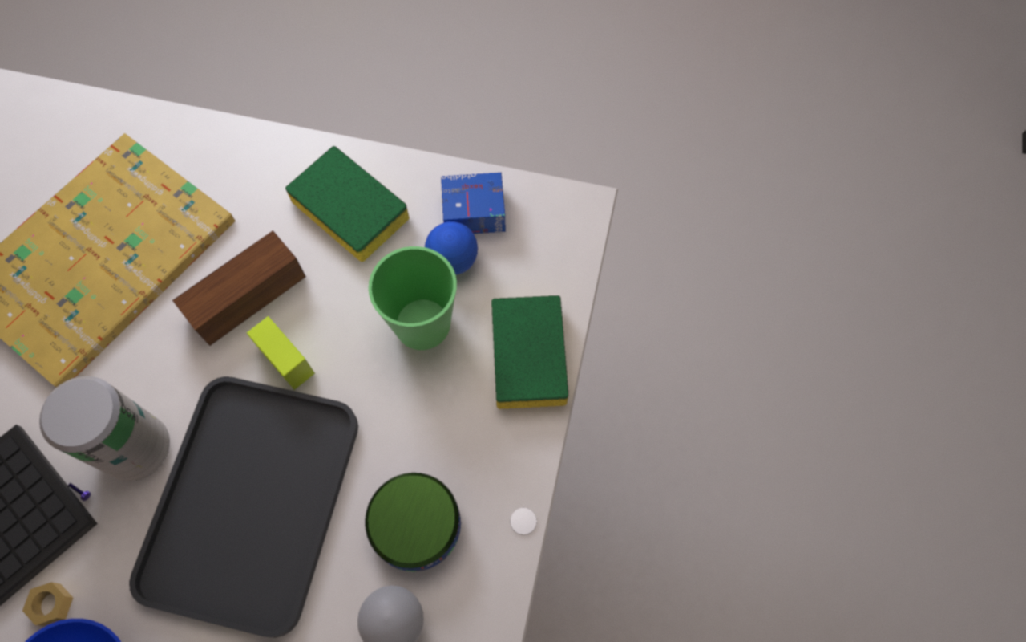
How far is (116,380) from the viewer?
85.0cm

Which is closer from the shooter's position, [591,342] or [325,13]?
[591,342]

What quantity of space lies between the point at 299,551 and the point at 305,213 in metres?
0.352

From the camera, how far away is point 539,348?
2.727 ft

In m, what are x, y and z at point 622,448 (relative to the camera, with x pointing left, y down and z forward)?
(-0.187, 0.217, 1.458)

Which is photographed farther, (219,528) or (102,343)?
(102,343)

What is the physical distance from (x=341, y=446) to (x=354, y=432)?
0.066 ft

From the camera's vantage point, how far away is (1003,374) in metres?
1.508

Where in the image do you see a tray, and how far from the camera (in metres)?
[246,507], 0.799 metres

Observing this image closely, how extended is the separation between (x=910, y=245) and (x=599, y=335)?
0.620m

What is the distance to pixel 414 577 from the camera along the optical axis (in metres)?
0.778

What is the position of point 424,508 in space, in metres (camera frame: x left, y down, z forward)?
(0.079, 0.168, 0.767)

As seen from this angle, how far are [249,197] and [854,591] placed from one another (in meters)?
1.100

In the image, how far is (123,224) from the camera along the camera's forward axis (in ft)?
2.949

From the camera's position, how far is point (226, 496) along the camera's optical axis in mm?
803

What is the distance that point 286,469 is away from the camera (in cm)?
81.3

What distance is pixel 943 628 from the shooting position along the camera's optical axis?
1.347 meters

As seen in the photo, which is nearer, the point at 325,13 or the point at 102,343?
the point at 102,343

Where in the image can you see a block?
(240, 288)
